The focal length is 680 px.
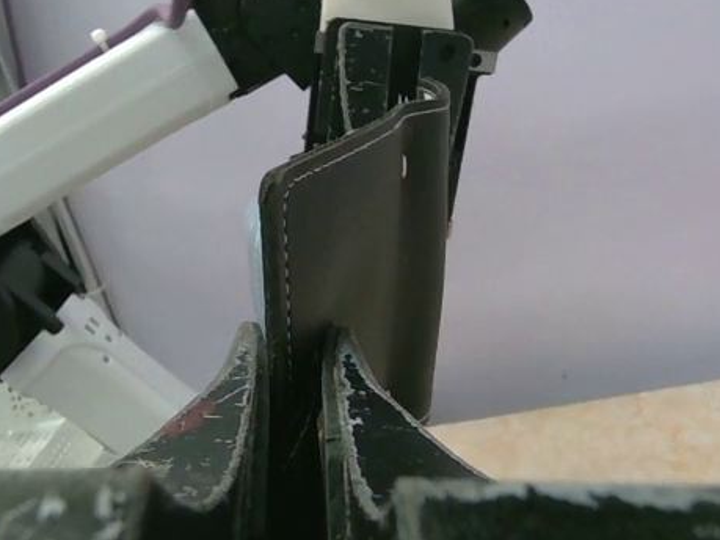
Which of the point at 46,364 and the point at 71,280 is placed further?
the point at 71,280

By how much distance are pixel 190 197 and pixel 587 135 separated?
1.372ft

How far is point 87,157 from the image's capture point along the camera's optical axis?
36.9 centimetres

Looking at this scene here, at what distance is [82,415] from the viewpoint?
1.409ft

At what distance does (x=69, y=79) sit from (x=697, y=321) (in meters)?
0.665

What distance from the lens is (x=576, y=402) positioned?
0.794 m

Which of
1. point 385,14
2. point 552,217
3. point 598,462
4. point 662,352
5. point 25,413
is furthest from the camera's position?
point 25,413

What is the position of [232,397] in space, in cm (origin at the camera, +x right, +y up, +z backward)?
(-1.9, -1.9, -10.1)

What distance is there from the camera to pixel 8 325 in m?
0.390

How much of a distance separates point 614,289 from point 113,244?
55.6 cm

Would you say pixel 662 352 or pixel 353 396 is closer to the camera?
pixel 353 396

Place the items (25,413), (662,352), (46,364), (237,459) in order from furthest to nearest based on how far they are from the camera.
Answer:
(25,413) > (662,352) > (46,364) > (237,459)

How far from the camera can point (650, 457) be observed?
635mm

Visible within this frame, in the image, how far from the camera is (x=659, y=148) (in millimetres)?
679

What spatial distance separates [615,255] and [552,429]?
19.2cm

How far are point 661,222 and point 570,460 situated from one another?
0.847ft

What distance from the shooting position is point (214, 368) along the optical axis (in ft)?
2.678

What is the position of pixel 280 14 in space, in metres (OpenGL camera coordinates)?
(-0.041, 0.129, -0.338)

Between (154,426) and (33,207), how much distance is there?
0.529 feet

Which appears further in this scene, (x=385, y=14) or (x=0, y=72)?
(x=0, y=72)

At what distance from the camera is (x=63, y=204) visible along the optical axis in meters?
0.730

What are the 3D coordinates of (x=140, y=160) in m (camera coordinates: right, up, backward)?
(-0.240, 0.118, -0.722)

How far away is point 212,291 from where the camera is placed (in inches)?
30.59
